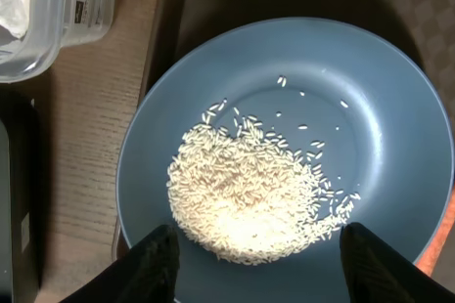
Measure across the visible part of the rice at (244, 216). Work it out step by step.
Real size ≈ 10.1 cm
Endpoints: (222, 258), (285, 140)
Size in pixels = √((285 − 222)² + (258 − 140)²) = 134 px
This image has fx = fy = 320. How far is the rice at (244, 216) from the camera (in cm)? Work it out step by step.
Distance from the camera = focal length × real size ÷ size in pixels = 320 × 10.1 ÷ 134 = 24.1 cm
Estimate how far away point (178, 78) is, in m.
0.169
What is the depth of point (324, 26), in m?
0.164
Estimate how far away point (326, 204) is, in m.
0.242
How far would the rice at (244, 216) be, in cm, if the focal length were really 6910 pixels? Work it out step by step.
Distance from the camera = focal length × real size ÷ size in pixels = 6910 × 10.1 ÷ 134 = 520.8 cm
